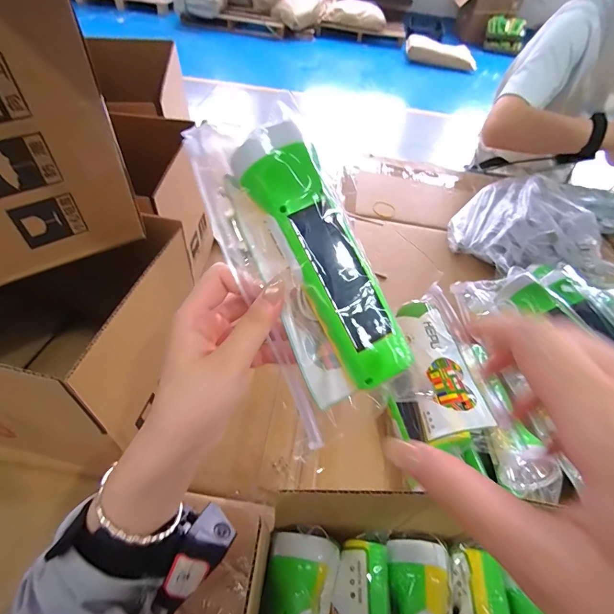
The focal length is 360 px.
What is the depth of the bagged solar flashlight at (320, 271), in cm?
23.4
